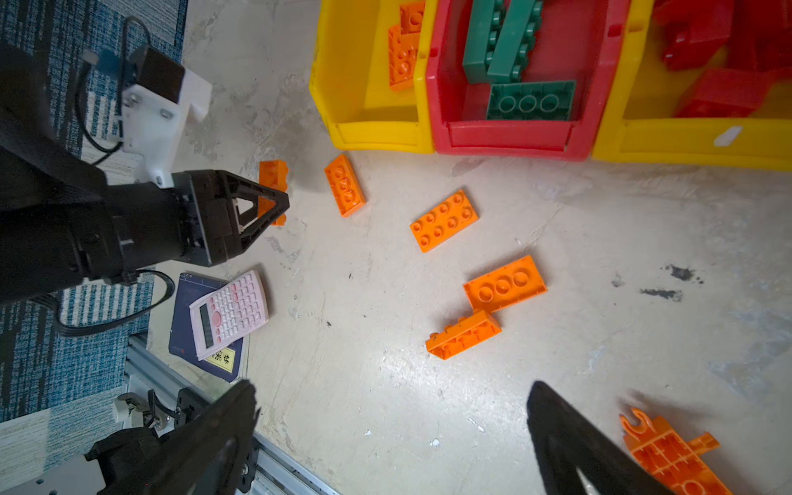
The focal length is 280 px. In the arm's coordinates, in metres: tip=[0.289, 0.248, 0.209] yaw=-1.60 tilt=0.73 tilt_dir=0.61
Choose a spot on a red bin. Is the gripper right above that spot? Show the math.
Red bin: pixel (510, 137)
Going straight down, the gripper lands at: (478, 323)
Offset right in the image ≈ 0.033 m
Offset up in the image ≈ 0.141 m
Image right, in the arm's axes = (cos(yaw), sin(yaw)) = (cos(-1.60), sin(-1.60)) = (-0.029, -1.000)
Image up, in the arm's axes = (-sin(yaw), cos(yaw)) = (1.000, -0.029)
Move = offset right * image right + offset up * image up = 0.033 * (-0.029, -1.000) + 0.141 * (1.000, -0.029) = (0.140, -0.037) m
Goal = tip + move = (0.289, 0.248) + (0.140, -0.037) = (0.429, 0.211) m
Distance to move = sqrt(0.140^2 + (-0.037)^2) = 0.145 m
Lined up (within 0.02 m)? 0.145 >= 0.02, so no
